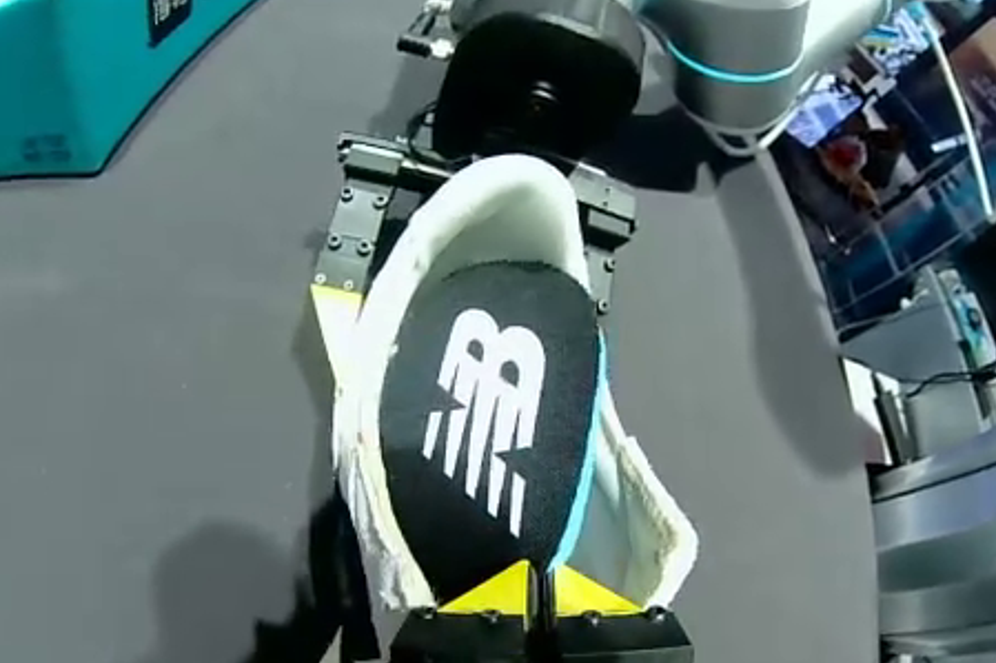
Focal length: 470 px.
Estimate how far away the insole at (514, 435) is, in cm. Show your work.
Real size: about 5.6 cm
Edge pixels: (380, 423), (592, 443)
Size in pixels = sqrt((592 - 380)^2 + (443 - 423)^2) = 213 px
Depth = focal length * real size / size in pixels = 470 * 5.6 / 213 = 12.4 cm
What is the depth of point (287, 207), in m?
0.21
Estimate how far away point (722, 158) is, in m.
0.43
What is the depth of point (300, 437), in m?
0.18
